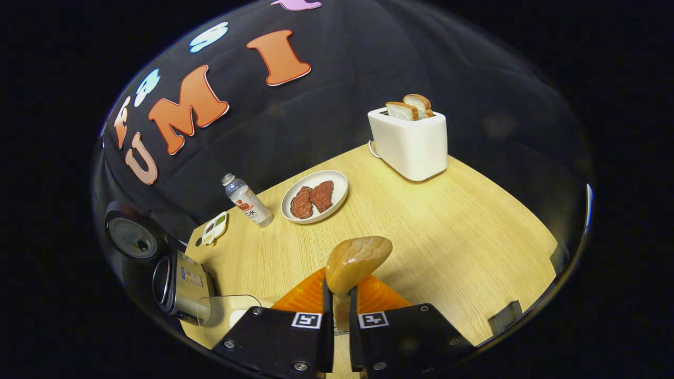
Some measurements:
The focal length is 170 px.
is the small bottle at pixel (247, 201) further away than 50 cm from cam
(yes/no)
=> no
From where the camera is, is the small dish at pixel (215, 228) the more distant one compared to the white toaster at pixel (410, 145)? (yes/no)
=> yes
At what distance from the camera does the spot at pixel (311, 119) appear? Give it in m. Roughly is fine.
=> 0.55 m
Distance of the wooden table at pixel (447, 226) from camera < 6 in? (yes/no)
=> no
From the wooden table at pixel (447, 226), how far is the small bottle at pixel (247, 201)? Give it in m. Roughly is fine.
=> 0.45 m
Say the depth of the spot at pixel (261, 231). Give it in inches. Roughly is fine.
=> 17 in
